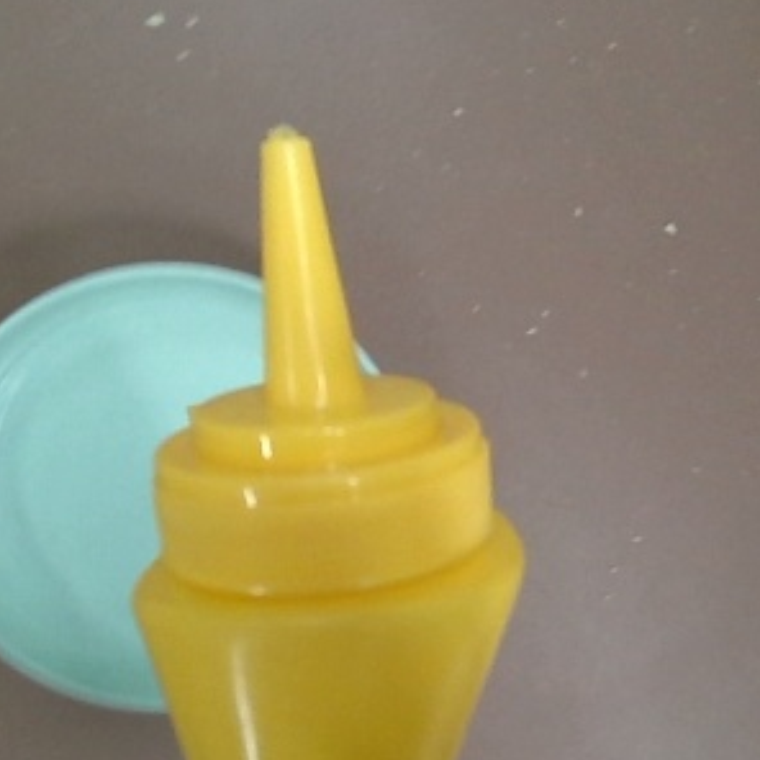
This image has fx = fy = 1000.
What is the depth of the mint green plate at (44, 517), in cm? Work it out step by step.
Physical span ≈ 17.9 cm
Edge pixels: (17, 668), (134, 266)
Span in pixels = √((134 − 17)² + (668 − 266)²) = 419 px
Depth = focal length × physical span ÷ span in pixels = 1000 × 17.9 ÷ 419 = 42.7 cm
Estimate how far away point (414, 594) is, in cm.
10.9
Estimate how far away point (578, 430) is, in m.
0.485
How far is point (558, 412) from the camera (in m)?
0.478
